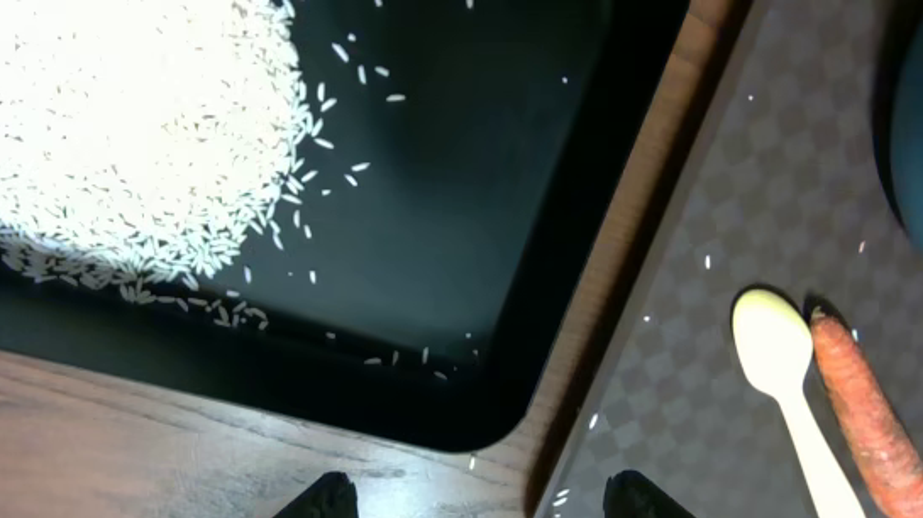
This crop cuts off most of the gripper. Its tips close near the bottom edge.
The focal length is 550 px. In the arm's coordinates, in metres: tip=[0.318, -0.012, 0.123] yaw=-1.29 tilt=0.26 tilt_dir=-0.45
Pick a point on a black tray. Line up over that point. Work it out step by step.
Black tray: at (447, 247)
Spot straight below the gripper: (417, 307)
Offset right in the picture ≈ 0.013 m
Offset up in the picture ≈ 0.023 m
Picture right, in the arm's axes = (cos(yaw), sin(yaw)) = (cos(-1.29), sin(-1.29)) = (0.277, -0.961)
Picture up, in the arm's axes = (-sin(yaw), cos(yaw)) = (0.961, 0.277)
Move = offset right * picture right + offset up * picture up = 0.013 * (0.277, -0.961) + 0.023 * (0.961, 0.277) = (0.026, -0.006) m
Goal = tip + move = (0.318, -0.012) + (0.026, -0.006) = (0.344, -0.018) m
Distance to move = sqrt(0.026^2 + (-0.006)^2) = 0.027 m
Lined up before the move (within 0.02 m)? 0.027 >= 0.02, so no
